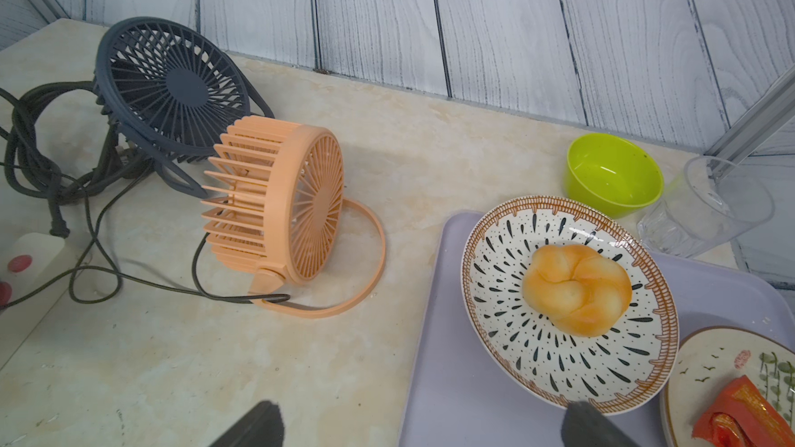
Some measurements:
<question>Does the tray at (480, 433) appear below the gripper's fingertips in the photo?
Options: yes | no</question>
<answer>yes</answer>
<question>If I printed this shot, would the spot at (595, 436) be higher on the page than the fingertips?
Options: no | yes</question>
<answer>no</answer>
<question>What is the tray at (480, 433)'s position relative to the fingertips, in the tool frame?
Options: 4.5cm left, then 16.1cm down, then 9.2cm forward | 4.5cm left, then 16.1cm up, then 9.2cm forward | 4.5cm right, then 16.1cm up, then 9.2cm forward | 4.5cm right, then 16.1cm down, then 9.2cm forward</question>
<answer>4.5cm right, then 16.1cm down, then 9.2cm forward</answer>
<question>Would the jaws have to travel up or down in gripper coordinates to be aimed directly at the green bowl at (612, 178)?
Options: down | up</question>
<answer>down</answer>
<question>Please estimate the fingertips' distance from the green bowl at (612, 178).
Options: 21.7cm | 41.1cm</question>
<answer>41.1cm</answer>
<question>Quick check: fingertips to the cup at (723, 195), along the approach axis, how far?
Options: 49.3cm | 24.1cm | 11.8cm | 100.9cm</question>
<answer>24.1cm</answer>
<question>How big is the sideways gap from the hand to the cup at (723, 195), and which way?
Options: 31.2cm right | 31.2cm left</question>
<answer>31.2cm right</answer>
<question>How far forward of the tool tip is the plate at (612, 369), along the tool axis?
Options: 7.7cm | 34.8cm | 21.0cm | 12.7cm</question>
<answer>12.7cm</answer>
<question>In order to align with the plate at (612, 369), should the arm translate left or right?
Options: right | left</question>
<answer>right</answer>
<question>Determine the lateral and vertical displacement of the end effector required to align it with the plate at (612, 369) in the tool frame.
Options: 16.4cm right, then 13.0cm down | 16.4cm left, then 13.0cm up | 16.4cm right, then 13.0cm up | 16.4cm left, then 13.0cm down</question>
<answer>16.4cm right, then 13.0cm down</answer>
